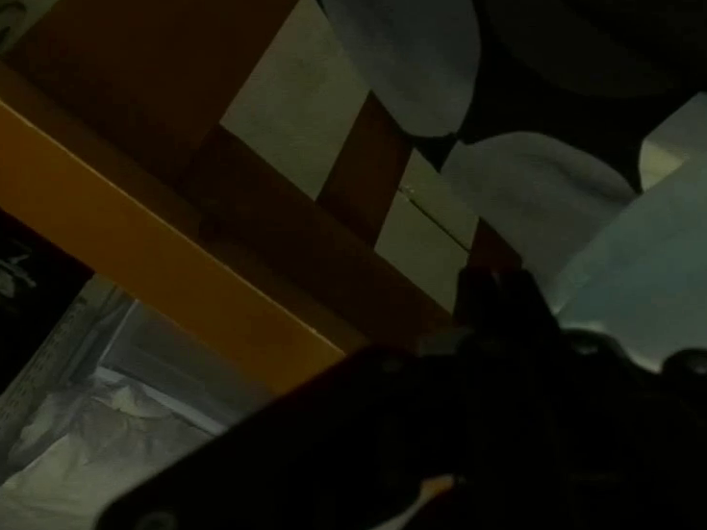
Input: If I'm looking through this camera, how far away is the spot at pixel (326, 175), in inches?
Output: Close to 13.7 inches.
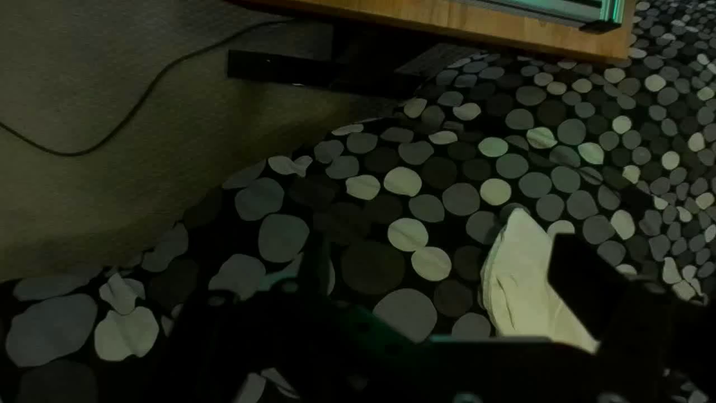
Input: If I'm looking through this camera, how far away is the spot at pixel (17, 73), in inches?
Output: Close to 45.5 inches.
